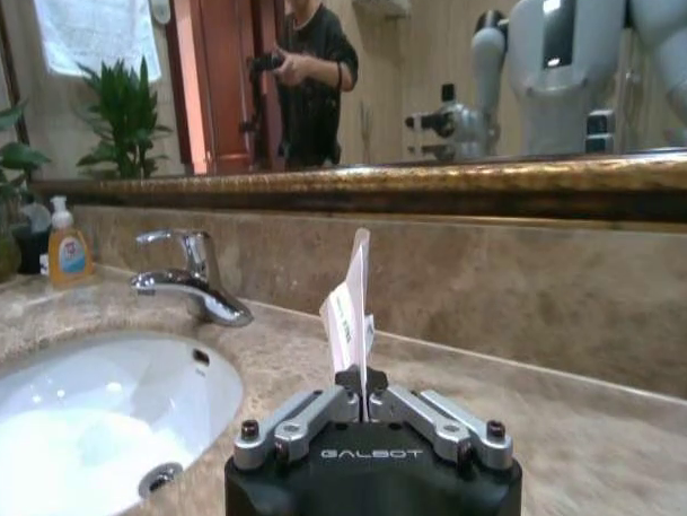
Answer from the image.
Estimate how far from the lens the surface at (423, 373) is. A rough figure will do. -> 0.43 m
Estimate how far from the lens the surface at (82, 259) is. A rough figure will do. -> 0.92 m
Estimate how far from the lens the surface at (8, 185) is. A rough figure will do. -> 0.95 m
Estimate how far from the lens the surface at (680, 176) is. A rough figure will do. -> 0.32 m
